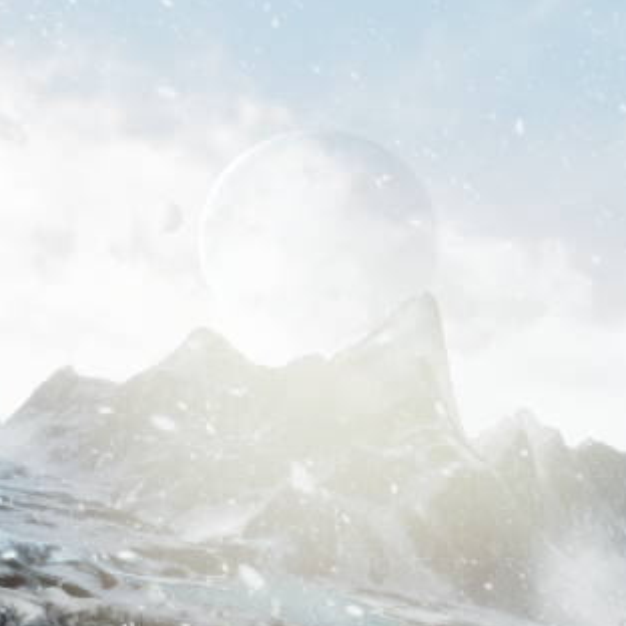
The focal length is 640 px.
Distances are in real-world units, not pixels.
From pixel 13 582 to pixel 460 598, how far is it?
36.1 m

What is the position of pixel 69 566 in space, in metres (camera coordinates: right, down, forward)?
(-7.31, 7.62, 18.10)

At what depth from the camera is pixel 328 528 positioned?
4472cm

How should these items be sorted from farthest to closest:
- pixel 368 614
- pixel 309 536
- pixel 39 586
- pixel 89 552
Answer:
pixel 309 536 > pixel 368 614 > pixel 89 552 > pixel 39 586

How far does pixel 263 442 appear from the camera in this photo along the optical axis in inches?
2499

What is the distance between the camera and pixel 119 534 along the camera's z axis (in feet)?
120

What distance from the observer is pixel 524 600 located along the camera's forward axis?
1784 inches

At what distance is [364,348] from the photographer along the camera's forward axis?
79.1 m

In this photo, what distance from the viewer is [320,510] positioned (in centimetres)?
4504

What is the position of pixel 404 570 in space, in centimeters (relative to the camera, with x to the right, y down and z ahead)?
(592, 1775, 4413)

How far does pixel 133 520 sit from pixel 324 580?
42.1 ft

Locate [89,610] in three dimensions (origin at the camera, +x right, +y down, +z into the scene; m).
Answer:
(-3.53, 4.70, 9.54)

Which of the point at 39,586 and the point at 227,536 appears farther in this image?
the point at 227,536

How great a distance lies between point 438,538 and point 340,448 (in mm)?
18655

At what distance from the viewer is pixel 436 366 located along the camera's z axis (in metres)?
78.3

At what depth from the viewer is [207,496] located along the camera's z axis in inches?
2123

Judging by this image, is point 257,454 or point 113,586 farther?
point 257,454

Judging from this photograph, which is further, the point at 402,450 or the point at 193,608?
the point at 402,450

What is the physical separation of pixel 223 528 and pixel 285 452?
18668 mm

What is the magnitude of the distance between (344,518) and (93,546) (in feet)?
77.9

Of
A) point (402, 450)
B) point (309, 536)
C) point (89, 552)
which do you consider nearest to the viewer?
point (89, 552)

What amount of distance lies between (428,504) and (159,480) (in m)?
22.7

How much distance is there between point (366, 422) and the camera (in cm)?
6844
